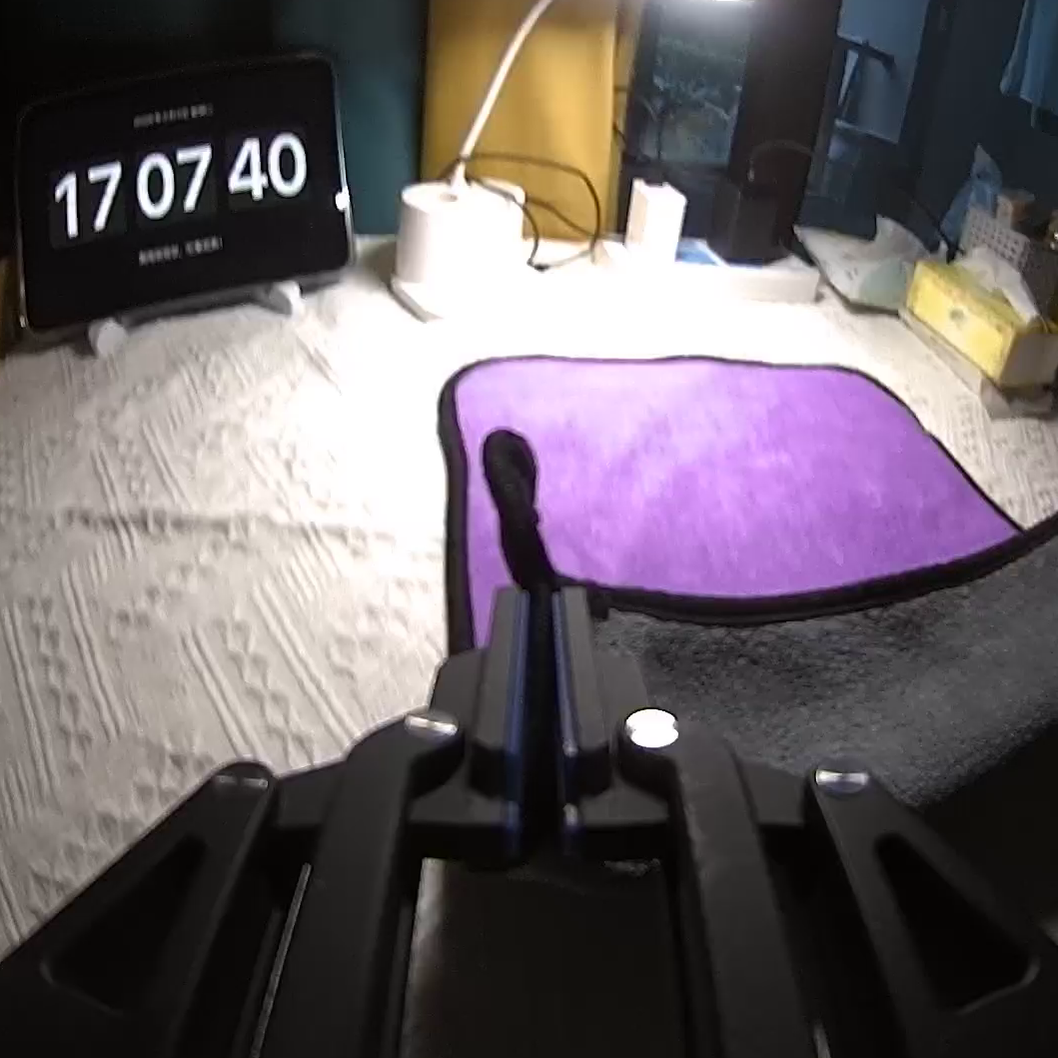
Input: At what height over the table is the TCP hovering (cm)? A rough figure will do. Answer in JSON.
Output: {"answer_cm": 8}
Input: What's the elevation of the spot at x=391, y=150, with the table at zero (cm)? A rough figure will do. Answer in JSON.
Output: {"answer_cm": 8}
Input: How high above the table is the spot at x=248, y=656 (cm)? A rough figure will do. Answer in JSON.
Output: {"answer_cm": 0}
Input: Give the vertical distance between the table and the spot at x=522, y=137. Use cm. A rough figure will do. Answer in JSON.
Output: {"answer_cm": 10}
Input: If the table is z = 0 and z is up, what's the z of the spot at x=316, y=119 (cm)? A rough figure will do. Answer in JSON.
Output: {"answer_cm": 12}
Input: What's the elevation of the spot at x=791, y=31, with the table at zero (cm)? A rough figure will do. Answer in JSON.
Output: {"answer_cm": 24}
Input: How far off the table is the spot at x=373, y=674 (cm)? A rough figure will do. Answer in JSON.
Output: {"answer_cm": 0}
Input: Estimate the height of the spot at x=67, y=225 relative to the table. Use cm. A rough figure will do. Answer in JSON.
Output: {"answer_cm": 8}
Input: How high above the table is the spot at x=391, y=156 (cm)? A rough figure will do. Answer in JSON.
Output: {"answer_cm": 8}
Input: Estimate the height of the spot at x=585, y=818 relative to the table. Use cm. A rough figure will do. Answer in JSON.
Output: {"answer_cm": 11}
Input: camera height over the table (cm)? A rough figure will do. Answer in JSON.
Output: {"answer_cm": 19}
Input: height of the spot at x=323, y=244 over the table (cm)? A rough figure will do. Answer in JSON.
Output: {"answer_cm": 3}
